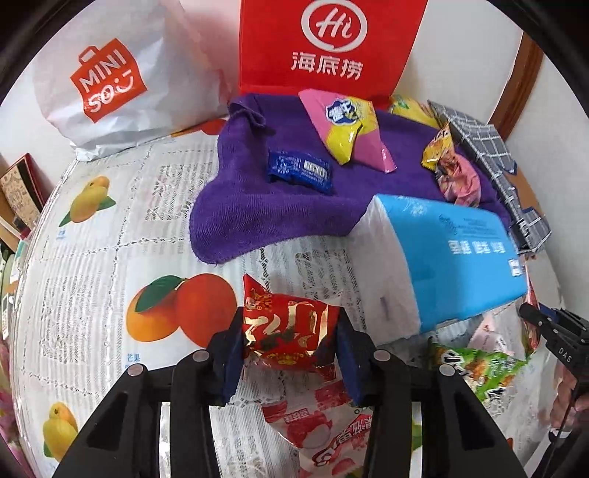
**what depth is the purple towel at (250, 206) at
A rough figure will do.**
about 14 centimeters

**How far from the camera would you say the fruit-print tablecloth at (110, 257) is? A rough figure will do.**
about 14 centimeters

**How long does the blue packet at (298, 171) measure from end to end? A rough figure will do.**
about 6 centimeters

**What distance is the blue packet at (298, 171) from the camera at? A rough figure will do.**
about 18 centimeters

